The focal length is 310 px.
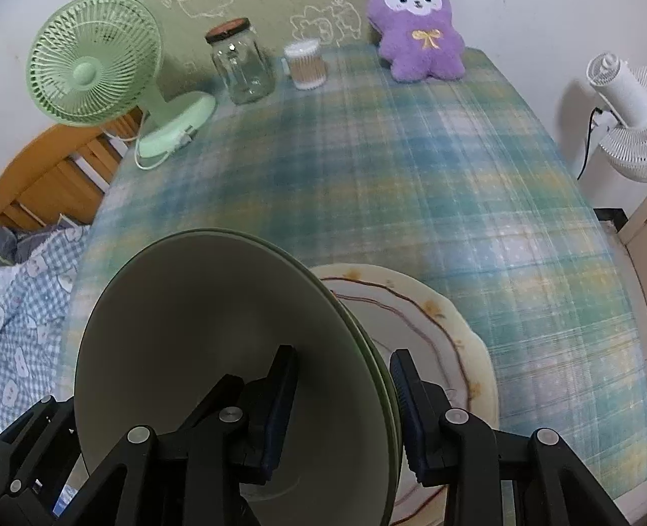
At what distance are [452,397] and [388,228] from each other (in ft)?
0.553

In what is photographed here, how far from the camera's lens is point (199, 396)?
124 millimetres

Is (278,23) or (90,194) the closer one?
(278,23)

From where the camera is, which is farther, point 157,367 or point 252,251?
point 157,367

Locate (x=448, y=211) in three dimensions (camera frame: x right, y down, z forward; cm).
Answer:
(12.2, -5.1, 28.3)

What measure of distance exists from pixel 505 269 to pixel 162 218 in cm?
39.9

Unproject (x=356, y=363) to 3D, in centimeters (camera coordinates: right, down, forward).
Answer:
(0.8, 2.3, 7.0)

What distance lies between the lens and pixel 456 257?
0.852 ft

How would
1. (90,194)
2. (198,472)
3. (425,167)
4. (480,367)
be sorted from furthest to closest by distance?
(90,194) > (425,167) > (480,367) > (198,472)

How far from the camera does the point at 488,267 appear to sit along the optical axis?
24.8 centimetres

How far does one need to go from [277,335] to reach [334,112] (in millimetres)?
368

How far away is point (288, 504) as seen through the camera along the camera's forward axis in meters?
0.096

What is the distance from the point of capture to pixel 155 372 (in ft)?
0.384

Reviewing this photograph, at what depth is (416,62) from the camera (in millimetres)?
371

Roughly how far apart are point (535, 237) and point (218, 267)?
0.934 feet

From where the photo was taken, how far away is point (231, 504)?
0.157 feet

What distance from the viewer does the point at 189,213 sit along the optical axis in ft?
1.180

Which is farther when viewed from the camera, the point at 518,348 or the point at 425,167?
the point at 425,167

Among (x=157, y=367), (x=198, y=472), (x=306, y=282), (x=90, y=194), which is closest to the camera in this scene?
(x=198, y=472)

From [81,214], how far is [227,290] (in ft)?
3.453

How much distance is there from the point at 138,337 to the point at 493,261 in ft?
0.891

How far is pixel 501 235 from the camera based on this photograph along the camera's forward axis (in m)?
0.260

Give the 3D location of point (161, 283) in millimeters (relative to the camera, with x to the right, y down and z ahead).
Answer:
(-63, 7, 109)
